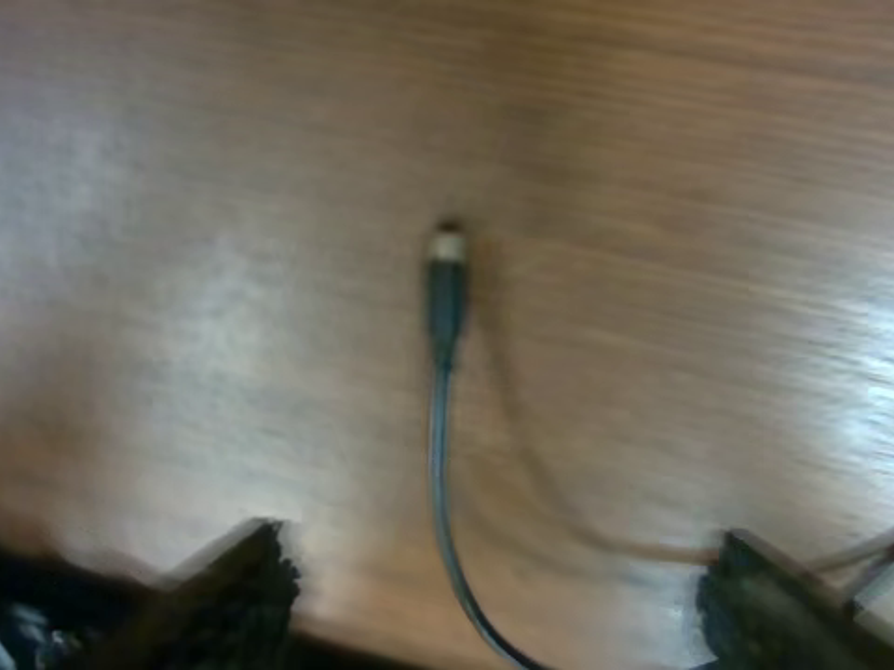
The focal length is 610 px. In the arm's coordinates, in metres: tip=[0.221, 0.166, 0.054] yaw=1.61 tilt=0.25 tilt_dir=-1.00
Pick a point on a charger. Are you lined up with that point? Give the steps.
Charger: at (449, 306)
Where the gripper would land: (563, 341)
Error right in the image ≈ -0.027 m
Error up in the image ≈ 0.009 m
Image right, in the arm's axes = (cos(yaw), sin(yaw)) = (cos(1.61), sin(1.61)) = (-0.039, 0.999)
Image up, in the arm's axes = (-sin(yaw), cos(yaw)) = (-0.999, -0.039)
Move = error right × image right + error up × image up = -0.027 × (-0.039, 0.999) + 0.009 × (-0.999, -0.039) = (-0.008, -0.027) m
Goal = tip + move = (0.221, 0.166) + (-0.008, -0.027) = (0.213, 0.139) m
Distance to move = √((-0.008)² + (-0.027)²) = 0.028 m
Lined up (within 0.02 m)? 0.028 ≥ 0.02, so no
